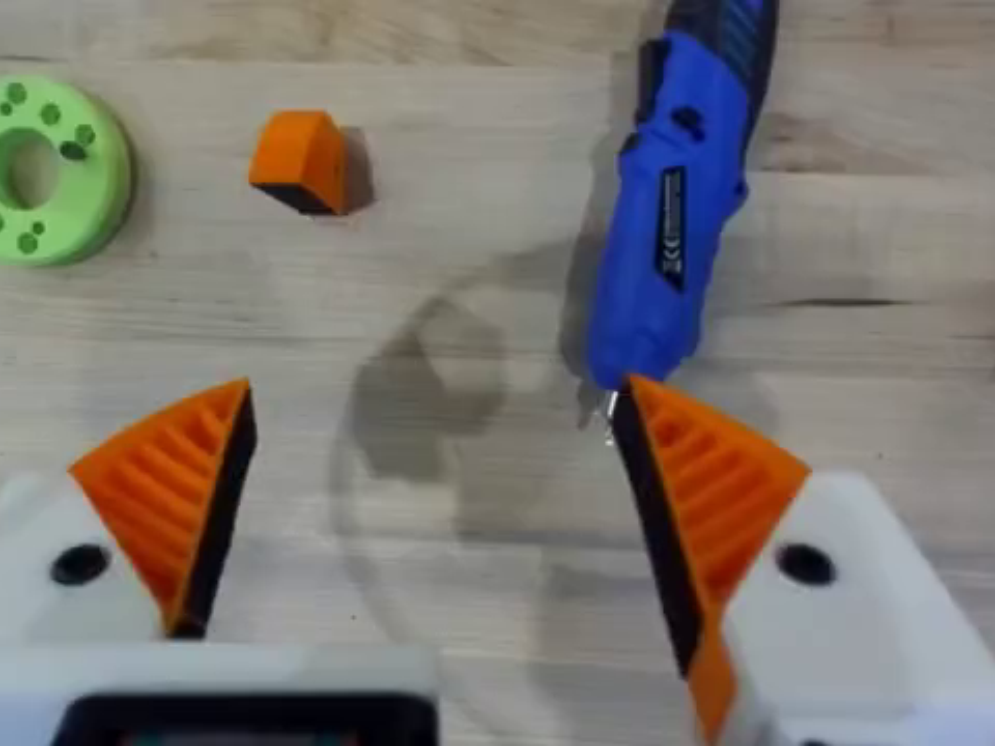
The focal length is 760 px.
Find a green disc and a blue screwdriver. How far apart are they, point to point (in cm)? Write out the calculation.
Green disc: at (25, 106), depth ≈ 34.9 cm
Blue screwdriver: at (707, 63), depth ≈ 30.7 cm
Offset across the image ≈ 29.9 cm
Depth offset = 34.9 − 30.7 = 4.2 cm
Distance = √(offset across the image² + depth offset²) = √(29.9² + 4.2²) = 30.2 cm
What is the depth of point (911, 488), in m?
0.346
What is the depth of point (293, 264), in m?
0.364
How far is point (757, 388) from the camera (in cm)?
34.9
